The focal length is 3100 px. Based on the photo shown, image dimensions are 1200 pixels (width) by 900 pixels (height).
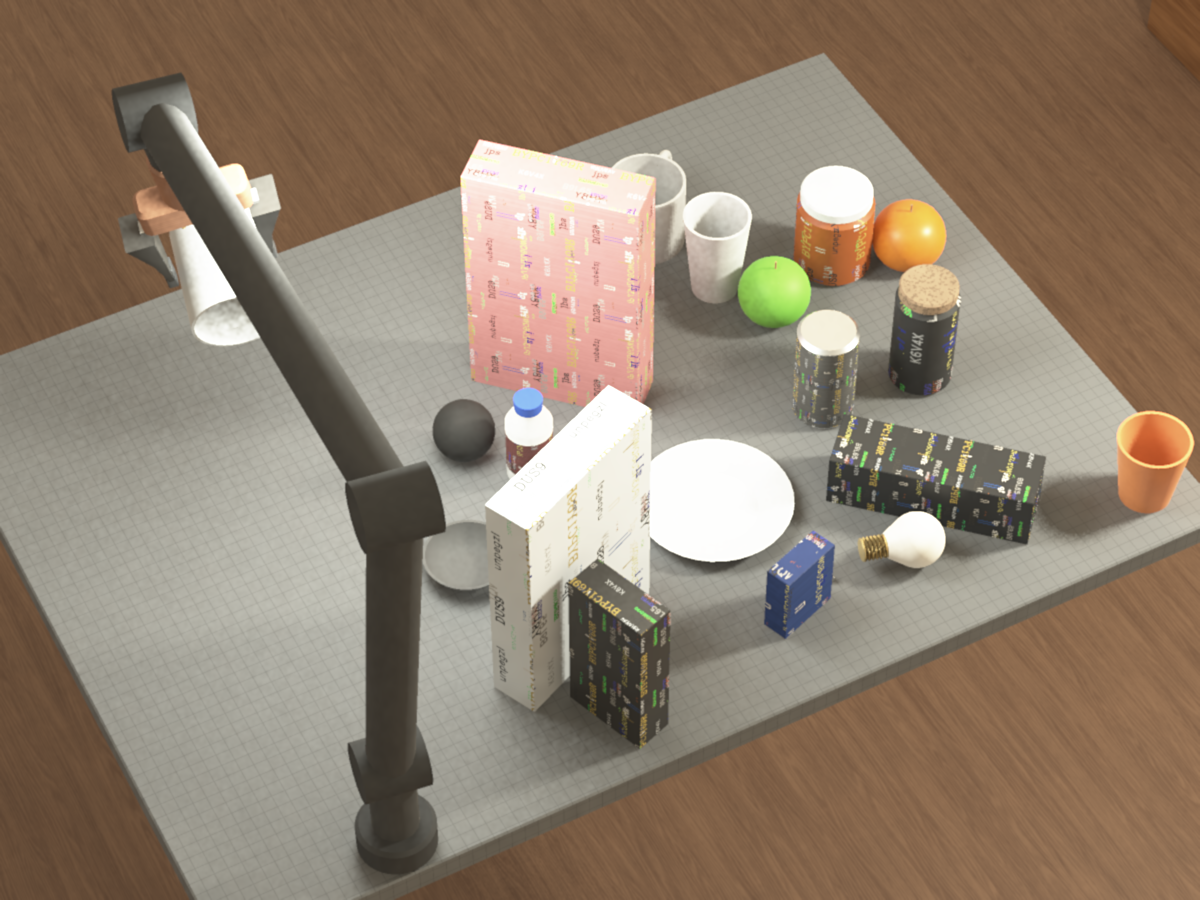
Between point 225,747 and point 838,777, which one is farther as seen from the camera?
point 838,777

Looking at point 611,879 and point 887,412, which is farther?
point 611,879

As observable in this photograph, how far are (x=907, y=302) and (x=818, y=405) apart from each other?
0.474ft

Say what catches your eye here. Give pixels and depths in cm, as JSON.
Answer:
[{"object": "plate", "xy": [718, 500], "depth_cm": 324.1}]

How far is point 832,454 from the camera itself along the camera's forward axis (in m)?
3.20

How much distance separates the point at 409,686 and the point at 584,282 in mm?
644

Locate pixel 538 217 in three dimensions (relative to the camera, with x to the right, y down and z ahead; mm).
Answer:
(-62, -235, 3139)

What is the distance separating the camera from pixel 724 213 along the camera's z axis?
3.41m

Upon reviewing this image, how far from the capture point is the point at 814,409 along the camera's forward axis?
328.6cm

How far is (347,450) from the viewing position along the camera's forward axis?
2.47 m

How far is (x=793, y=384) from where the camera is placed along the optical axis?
130.02 inches

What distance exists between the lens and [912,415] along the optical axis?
3.32 m

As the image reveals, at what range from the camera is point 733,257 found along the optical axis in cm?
337.7

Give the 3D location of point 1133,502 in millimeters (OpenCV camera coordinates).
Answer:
(555, 55, 3223)

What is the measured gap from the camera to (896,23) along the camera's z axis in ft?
16.65

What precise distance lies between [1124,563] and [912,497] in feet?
0.75

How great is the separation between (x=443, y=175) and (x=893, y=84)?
0.74 meters

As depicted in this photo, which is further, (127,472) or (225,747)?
(127,472)
